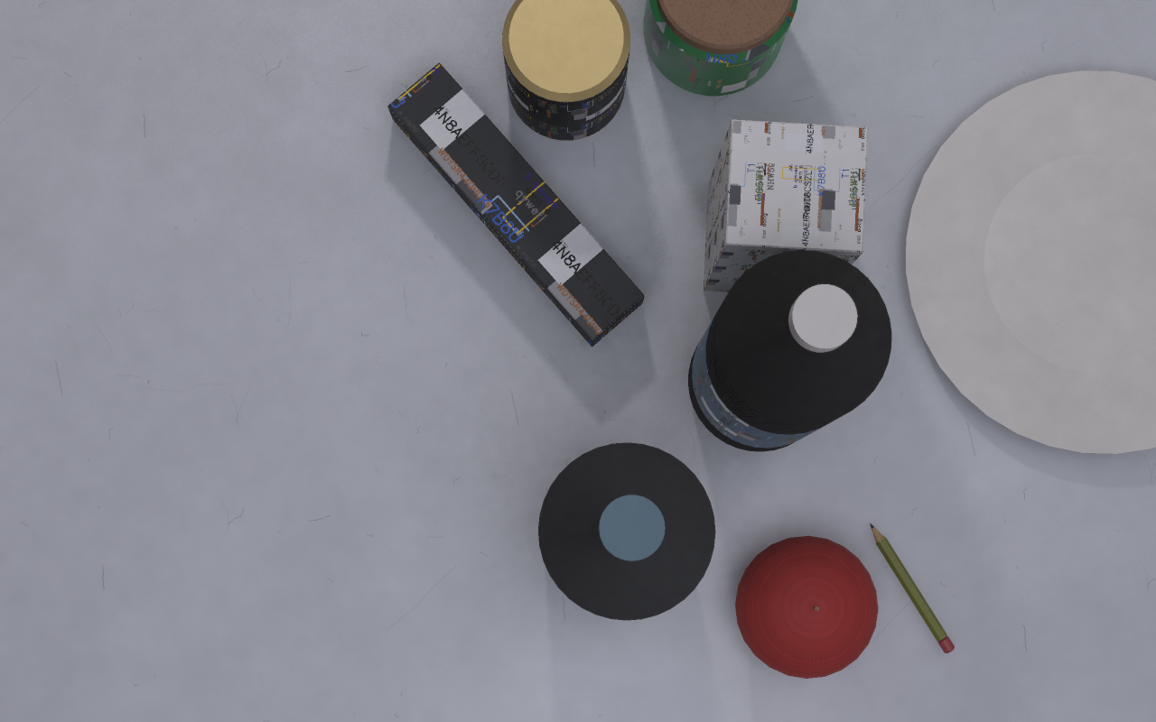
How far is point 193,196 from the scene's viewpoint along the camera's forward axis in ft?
3.99

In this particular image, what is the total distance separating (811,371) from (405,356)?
352 millimetres

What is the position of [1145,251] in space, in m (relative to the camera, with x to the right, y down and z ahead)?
(0.354, -0.068, 1.211)

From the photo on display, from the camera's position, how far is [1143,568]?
1.19 metres

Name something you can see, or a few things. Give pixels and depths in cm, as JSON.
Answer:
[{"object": "can", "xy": [566, 64], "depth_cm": 111.3}, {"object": "bottle", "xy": [789, 351], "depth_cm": 92.4}]

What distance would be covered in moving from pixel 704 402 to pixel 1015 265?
0.758 ft

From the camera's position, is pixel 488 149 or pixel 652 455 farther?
pixel 488 149

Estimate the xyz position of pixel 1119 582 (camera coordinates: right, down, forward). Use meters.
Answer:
(0.332, 0.136, 1.193)

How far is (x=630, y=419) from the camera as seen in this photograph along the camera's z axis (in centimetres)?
120.2

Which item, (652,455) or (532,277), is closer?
(652,455)

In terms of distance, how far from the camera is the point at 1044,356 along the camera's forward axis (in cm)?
120.4

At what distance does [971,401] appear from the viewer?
1.19 m

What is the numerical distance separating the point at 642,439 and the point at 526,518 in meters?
0.09

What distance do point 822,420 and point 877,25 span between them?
0.36 meters

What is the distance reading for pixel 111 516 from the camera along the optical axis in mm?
1194

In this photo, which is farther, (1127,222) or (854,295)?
(1127,222)

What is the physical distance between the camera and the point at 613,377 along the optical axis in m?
1.21

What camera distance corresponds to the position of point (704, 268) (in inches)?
47.47
